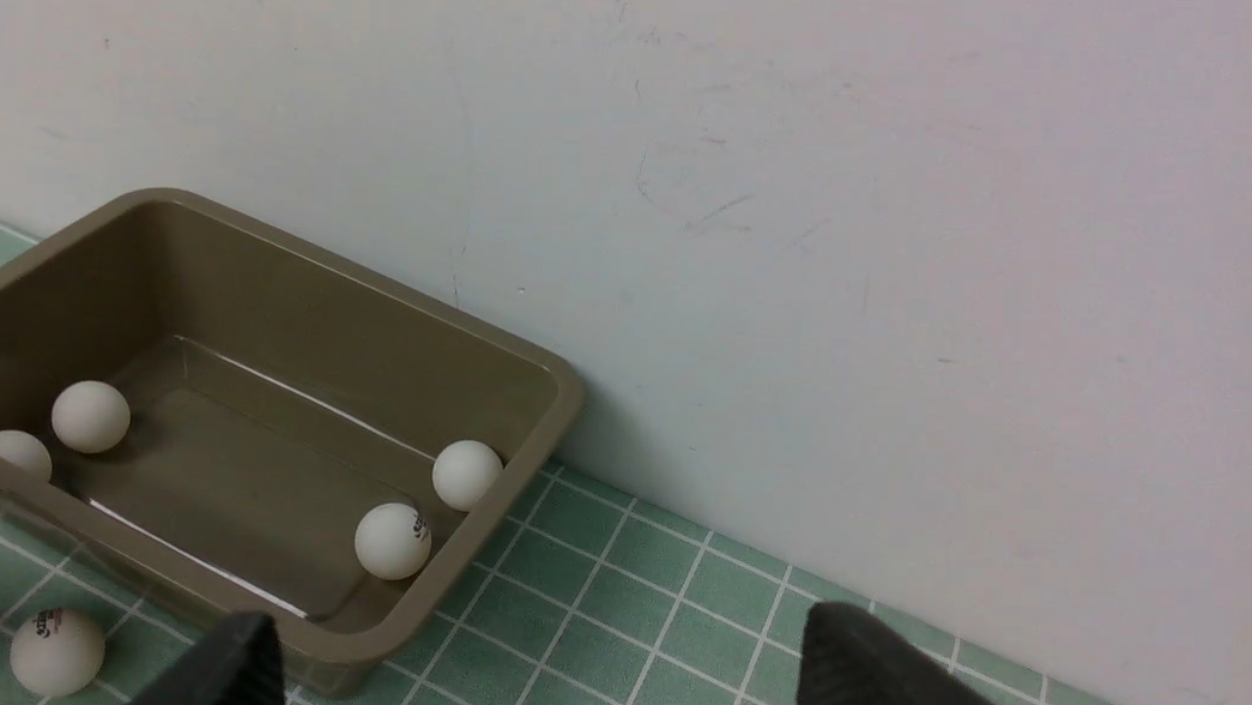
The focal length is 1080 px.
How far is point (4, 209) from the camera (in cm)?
75.6
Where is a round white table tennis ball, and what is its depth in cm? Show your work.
Pixel: (56, 645)
Edge pixels: (56, 608), (56, 696)
Size in pixels = 696 - 608 = 88 px
Real size ≈ 3.9 cm
Depth = focal length * real size / size in pixels = 1080 * 3.9 / 88 = 47.9 cm
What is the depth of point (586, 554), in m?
0.606
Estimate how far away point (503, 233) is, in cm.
57.5
